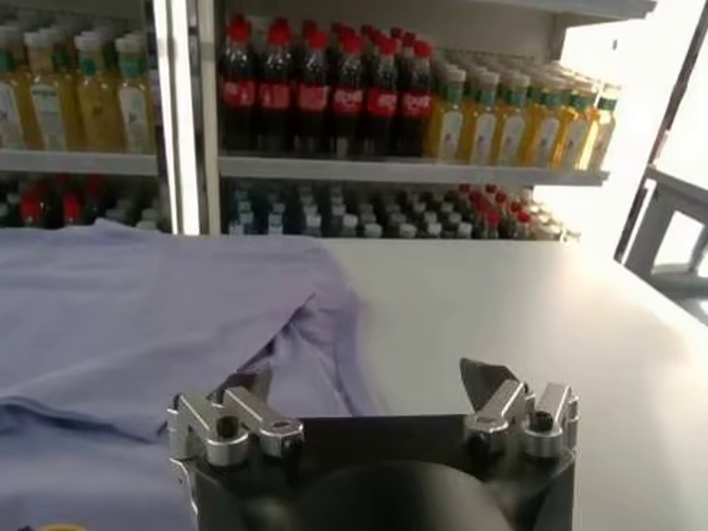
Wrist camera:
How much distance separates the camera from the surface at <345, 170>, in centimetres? 98 centimetres.
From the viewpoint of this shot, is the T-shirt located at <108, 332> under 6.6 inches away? No.
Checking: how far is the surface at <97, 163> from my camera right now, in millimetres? 893 millimetres.
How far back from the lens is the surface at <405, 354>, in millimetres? 332 millimetres.
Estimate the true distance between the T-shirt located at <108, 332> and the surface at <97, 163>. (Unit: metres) 0.69 metres.
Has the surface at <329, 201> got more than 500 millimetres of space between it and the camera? Yes.
